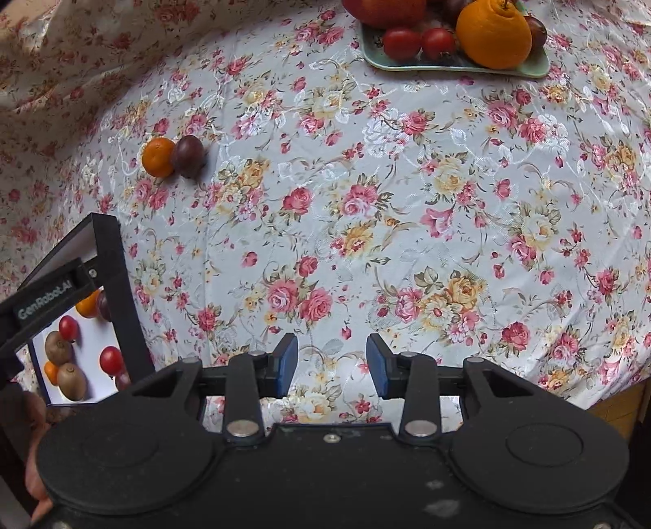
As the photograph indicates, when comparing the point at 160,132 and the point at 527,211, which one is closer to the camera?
the point at 527,211

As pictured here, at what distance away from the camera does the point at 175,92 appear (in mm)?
272

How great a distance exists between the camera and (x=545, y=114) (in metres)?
0.193

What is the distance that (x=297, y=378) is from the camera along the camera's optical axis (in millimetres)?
240

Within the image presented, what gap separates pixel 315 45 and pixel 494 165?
198 millimetres

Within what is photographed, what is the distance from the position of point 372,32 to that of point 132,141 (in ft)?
0.966

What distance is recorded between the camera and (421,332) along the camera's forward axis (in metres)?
0.217

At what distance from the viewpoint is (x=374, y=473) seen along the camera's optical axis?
0.045 metres

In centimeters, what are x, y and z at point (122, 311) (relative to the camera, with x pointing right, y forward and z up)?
(-21.9, 25.7, -4.6)

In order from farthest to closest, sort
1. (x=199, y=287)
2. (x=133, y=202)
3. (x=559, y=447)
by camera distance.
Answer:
(x=133, y=202), (x=199, y=287), (x=559, y=447)

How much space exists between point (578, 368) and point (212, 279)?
337 mm

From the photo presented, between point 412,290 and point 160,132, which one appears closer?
point 412,290

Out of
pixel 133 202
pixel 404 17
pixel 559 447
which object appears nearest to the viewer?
pixel 559 447

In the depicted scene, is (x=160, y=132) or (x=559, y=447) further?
(x=160, y=132)

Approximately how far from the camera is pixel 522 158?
20.0cm

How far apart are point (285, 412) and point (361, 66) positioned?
0.306 m

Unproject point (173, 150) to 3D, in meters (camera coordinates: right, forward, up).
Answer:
(-0.149, 0.239, 0.108)

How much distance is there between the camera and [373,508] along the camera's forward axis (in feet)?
0.120

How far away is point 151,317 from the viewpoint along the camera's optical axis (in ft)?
0.896

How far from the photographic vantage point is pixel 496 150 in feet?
0.673

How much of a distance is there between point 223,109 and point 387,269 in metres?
0.219

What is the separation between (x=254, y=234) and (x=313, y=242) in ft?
0.170

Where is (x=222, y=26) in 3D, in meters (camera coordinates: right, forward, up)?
(-0.131, 0.253, 0.280)
